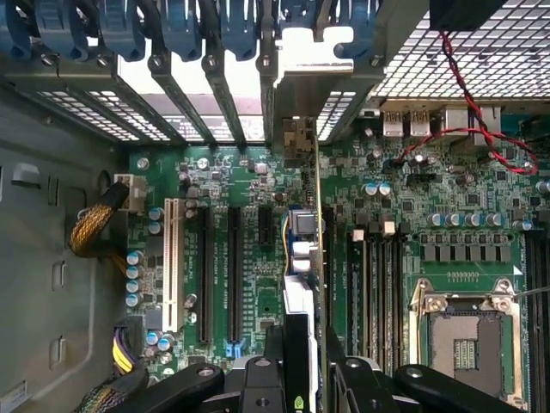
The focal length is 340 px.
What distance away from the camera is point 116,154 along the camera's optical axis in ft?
0.751

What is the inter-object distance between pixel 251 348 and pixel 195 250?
2.99 inches

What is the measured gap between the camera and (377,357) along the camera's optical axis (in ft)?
0.743

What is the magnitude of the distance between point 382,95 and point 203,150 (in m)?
0.122

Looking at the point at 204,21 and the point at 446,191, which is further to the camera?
the point at 446,191

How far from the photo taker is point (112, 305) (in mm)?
223

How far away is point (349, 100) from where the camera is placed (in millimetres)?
150

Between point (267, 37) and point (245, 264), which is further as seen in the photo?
point (245, 264)

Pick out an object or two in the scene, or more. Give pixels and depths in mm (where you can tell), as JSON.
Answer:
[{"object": "gpu", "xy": [300, 249]}, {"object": "CPU socket", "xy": [464, 336], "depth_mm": 227}]

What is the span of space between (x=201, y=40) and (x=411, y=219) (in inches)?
7.02

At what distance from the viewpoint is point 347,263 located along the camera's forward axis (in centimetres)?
23.2

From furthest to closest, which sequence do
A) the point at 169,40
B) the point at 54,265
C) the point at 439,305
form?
the point at 439,305 → the point at 54,265 → the point at 169,40

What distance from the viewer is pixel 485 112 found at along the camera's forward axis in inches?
8.12

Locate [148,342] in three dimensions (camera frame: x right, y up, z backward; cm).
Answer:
(-8.3, -8.7, -22.0)

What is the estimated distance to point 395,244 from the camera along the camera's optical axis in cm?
22.8

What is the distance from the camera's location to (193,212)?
224mm

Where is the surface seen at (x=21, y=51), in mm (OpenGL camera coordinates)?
(-90, 57, -120)

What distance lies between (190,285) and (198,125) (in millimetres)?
107
